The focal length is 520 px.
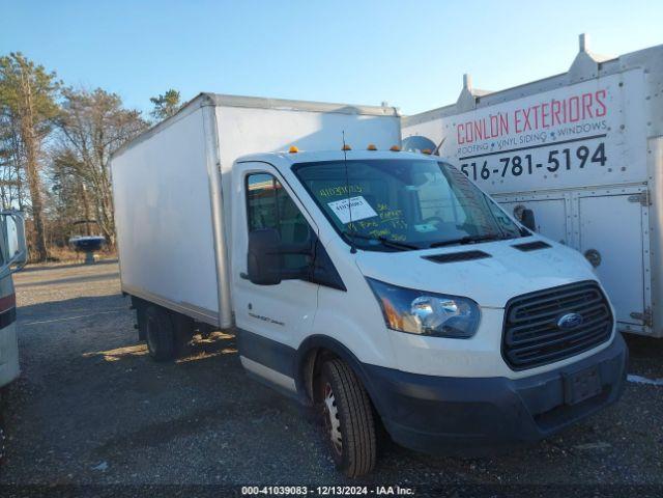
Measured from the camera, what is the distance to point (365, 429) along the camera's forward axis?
127 inches

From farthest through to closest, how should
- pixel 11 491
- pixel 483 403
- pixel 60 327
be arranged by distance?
pixel 60 327, pixel 11 491, pixel 483 403

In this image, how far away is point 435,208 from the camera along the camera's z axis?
3.96 metres

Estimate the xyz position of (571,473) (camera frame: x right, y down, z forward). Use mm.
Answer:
(1552, 1451, 3338)

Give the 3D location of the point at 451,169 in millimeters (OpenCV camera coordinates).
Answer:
(1044, -691, 4500)

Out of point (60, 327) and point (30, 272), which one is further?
point (30, 272)

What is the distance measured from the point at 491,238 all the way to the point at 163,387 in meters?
4.01

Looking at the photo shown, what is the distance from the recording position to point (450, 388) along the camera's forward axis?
2768 mm

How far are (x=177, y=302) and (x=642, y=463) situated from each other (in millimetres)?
4567

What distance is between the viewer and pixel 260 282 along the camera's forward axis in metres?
3.49

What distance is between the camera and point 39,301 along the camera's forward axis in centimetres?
1376

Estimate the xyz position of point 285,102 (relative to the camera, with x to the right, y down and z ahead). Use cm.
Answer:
(-46, -145, 512)

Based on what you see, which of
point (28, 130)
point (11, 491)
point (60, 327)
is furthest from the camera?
point (28, 130)

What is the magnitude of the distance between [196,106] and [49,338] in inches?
238

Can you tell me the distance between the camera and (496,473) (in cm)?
339

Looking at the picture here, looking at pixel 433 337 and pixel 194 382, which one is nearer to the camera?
pixel 433 337

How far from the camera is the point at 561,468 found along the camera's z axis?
3.41 metres

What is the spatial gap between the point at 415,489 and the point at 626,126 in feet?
12.2

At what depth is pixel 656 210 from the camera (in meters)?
4.54

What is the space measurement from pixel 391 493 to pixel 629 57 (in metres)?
4.25

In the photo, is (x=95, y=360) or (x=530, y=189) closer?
(x=530, y=189)

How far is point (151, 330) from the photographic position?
22.2 ft

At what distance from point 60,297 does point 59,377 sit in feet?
28.6
